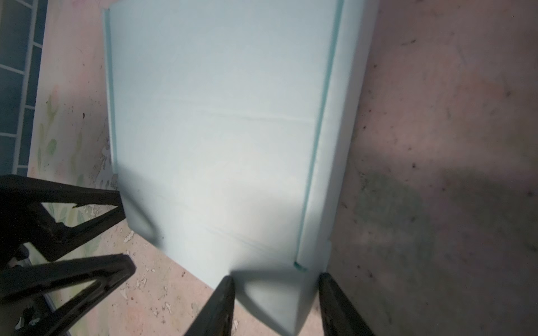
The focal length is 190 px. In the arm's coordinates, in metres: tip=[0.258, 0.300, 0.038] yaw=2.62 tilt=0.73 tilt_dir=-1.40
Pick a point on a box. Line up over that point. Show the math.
Box: pixel (218, 131)
Spot straight below the gripper: (271, 284)
Gap right in the picture: about -0.013 m
Gap up in the picture: about 0.069 m
Picture right, in the arm's axes = (cos(yaw), sin(yaw)) = (cos(2.62), sin(2.62)) = (-0.867, 0.498)
Picture up, in the arm's axes = (-sin(yaw), cos(yaw)) = (-0.498, -0.867)
Move = gap right * picture right + gap up * picture up = -0.013 * (-0.867, 0.498) + 0.069 * (-0.498, -0.867) = (-0.023, -0.066) m
Goal = tip + move = (0.258, 0.300) + (-0.023, -0.066) = (0.235, 0.234) m
Distance to move = sqrt((-0.023)^2 + (-0.066)^2) = 0.070 m
Lined up already (within 0.02 m)? 0.070 >= 0.02, so no
